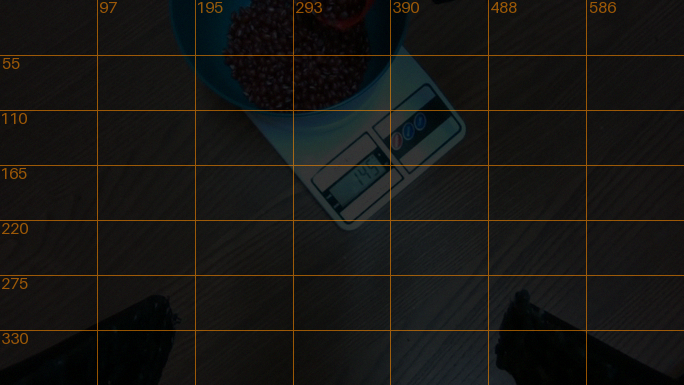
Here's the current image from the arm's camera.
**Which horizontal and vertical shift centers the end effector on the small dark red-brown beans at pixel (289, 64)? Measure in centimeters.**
4.3 centimetres left, 4.3 centimetres up

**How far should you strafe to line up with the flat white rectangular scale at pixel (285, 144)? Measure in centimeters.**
5.2 centimetres left

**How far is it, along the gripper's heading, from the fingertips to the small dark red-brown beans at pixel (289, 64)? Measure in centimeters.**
22.1 centimetres

